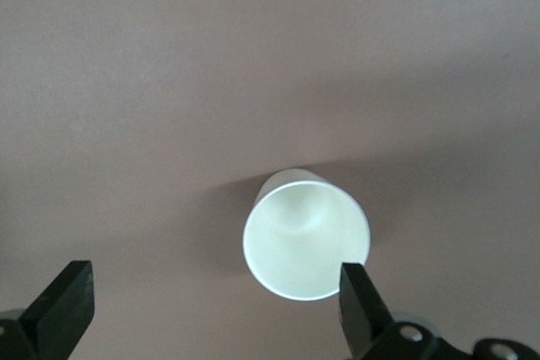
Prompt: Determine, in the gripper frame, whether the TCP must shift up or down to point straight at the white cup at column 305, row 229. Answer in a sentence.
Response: Move down.

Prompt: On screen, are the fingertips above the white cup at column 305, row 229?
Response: No.

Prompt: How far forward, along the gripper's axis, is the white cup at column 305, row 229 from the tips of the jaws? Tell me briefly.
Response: Approximately 6.7 inches.

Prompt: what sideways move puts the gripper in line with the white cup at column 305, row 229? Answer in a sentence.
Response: I'd say 2.4 inches right.

